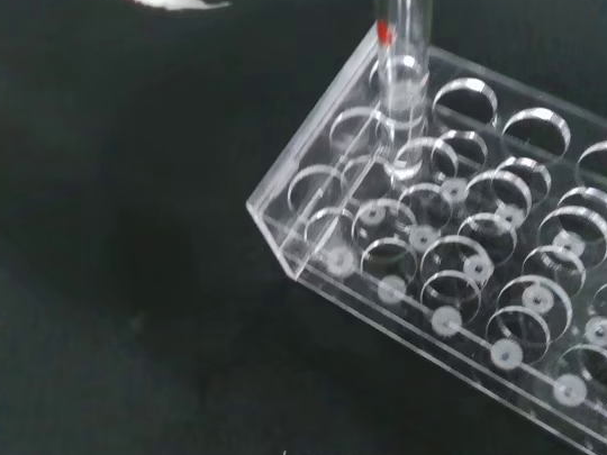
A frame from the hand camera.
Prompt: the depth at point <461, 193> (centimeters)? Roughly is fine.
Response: 27cm

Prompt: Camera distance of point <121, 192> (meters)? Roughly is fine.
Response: 0.31m

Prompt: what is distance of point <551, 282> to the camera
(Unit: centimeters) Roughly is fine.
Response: 26cm

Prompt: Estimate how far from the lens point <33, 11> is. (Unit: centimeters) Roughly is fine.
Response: 36cm

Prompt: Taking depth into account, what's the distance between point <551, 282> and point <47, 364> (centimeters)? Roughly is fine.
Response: 20cm

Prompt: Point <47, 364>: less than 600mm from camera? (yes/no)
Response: Yes

